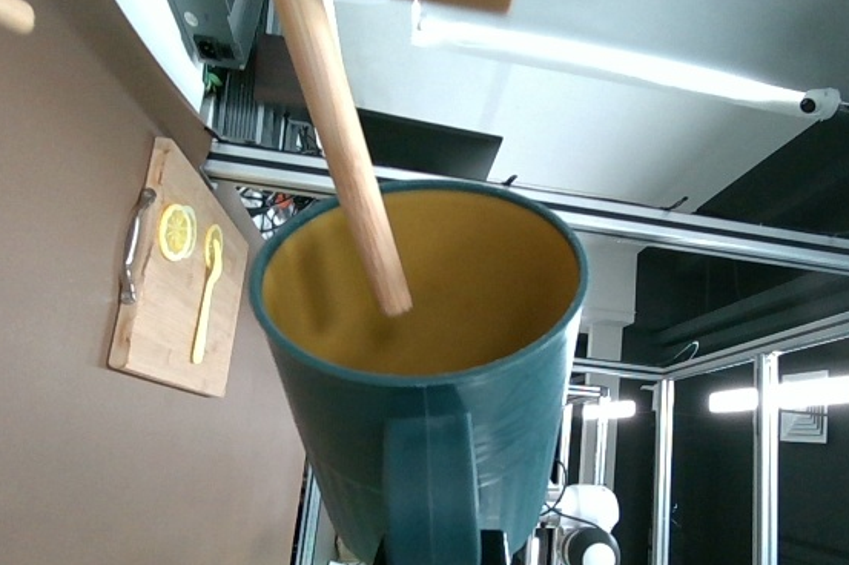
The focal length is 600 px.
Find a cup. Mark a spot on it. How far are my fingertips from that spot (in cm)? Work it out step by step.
Where the fingertips would meet: at (443, 563), depth ≈ 16.4 cm
Cup: at (426, 409), depth ≈ 12.1 cm
Ahead = object depth - fingertip depth = 12.1 - 16.4 = -4.3 cm
Right of the fingertips ≈ -0.1 cm
Down from the fingertips ≈ -4.8 cm
Distance = √(ahead² + right² + down²) = √((-4.3)² + (-0.1)² + (-4.8)²) = 6.4 cm
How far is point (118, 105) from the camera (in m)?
0.534
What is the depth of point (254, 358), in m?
1.097
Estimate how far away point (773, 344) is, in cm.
145.6
